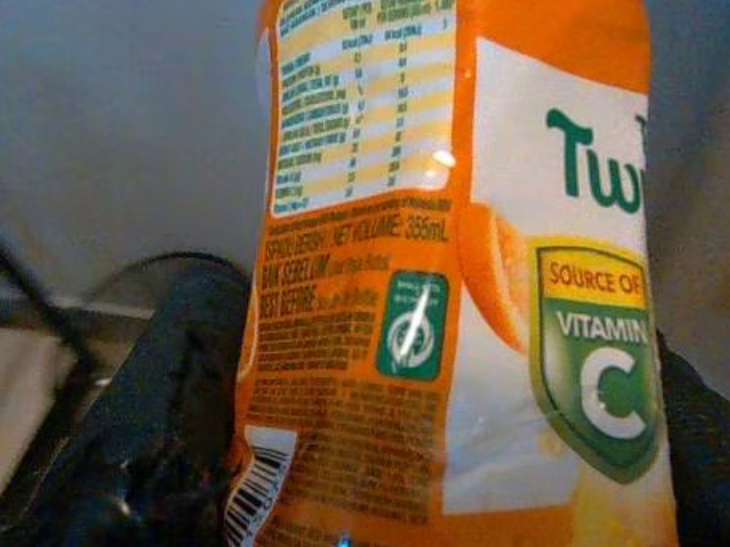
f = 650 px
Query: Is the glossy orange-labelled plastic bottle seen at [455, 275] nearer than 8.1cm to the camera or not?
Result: yes
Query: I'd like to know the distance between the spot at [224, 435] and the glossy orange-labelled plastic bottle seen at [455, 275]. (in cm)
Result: approx. 3.0cm
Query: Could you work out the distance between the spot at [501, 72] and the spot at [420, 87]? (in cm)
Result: approx. 0.8cm
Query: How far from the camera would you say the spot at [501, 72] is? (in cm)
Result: approx. 6.2cm
